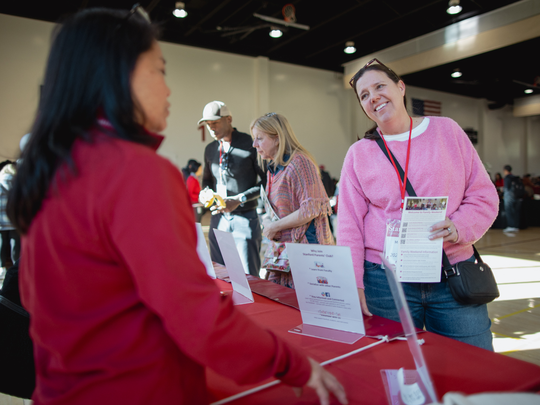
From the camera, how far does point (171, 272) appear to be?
53 centimetres

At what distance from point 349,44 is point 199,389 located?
11052mm

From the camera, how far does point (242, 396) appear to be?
2.68 ft

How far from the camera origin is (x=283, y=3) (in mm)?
8434

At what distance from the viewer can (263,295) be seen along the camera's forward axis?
1592mm

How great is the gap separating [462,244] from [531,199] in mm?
10192

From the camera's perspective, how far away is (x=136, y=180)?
52 cm

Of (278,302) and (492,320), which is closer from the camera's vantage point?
(278,302)

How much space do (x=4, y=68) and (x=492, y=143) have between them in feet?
57.5

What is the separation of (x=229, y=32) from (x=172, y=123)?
2831 mm

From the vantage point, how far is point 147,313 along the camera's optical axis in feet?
1.92

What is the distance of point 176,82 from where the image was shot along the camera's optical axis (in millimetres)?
9918

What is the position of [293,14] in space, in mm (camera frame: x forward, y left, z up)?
(8165, -509, 4117)

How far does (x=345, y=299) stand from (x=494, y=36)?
9087 millimetres

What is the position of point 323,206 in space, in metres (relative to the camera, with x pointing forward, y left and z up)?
(1.97, -0.28, -0.02)

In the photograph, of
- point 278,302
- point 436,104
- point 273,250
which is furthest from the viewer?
point 436,104

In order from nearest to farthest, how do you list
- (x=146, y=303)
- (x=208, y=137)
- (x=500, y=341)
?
(x=146, y=303) → (x=500, y=341) → (x=208, y=137)

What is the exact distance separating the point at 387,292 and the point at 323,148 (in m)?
11.4

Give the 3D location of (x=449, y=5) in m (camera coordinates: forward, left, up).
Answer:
(7.42, -3.60, 3.94)

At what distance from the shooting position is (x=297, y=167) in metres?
1.98

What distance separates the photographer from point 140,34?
0.62 m

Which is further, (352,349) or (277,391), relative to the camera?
(352,349)
